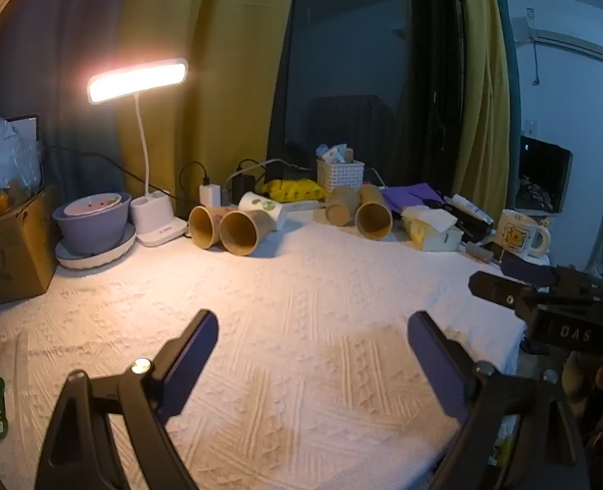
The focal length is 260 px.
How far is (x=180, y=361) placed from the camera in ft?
0.247

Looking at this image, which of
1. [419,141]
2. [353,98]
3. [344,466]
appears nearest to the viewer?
[344,466]

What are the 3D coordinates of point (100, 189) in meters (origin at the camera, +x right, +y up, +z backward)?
(-0.413, 0.112, -0.405)

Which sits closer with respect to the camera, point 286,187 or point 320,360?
point 320,360

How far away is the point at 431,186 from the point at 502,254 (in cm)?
80.6

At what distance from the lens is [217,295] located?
316 mm

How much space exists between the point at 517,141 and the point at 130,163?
1.435 meters

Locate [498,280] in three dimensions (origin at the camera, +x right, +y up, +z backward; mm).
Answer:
(132, -24, -137)

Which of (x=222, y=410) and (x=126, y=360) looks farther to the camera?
(x=126, y=360)

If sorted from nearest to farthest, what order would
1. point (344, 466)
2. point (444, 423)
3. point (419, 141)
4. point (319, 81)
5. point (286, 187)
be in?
point (344, 466) < point (444, 423) < point (286, 187) < point (319, 81) < point (419, 141)

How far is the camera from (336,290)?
342 millimetres

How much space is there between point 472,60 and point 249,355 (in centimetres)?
133.8

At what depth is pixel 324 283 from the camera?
1.170ft

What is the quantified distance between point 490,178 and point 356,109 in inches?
27.57

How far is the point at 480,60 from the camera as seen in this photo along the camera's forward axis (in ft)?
2.373

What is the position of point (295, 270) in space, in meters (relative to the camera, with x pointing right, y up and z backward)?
(-0.010, -0.037, -0.385)

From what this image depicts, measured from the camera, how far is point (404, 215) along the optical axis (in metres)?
0.502

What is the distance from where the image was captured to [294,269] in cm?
38.5

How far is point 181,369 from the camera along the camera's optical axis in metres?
0.075

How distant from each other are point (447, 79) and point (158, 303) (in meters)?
1.366

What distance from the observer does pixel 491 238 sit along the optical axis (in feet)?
1.623

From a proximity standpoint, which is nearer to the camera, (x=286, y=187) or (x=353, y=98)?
(x=286, y=187)

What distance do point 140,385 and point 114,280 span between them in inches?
13.26
